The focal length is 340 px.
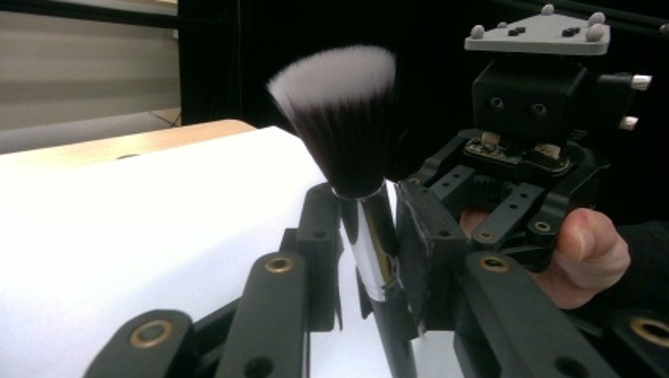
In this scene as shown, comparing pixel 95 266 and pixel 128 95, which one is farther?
pixel 128 95

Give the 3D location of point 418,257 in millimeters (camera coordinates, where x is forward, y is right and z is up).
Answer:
(77, 19, -16)

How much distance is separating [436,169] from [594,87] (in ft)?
0.250

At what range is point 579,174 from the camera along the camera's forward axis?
0.151 m

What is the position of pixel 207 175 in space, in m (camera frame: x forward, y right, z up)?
(0.430, -0.159, 0.016)

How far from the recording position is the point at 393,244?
9.6 cm

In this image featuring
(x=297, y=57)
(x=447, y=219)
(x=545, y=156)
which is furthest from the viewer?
(x=297, y=57)

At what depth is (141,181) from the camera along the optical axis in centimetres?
38.5

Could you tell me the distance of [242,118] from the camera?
1.540m

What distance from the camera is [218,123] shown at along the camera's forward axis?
2.098ft

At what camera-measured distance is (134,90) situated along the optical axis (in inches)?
62.06

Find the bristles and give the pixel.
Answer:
(344, 118)

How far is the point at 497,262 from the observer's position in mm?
68

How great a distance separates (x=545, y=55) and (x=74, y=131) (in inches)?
74.38

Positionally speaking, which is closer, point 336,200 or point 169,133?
point 336,200

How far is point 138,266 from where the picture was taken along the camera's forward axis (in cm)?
27.8

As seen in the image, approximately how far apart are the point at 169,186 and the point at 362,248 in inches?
13.97

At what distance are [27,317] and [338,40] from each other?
1121 mm
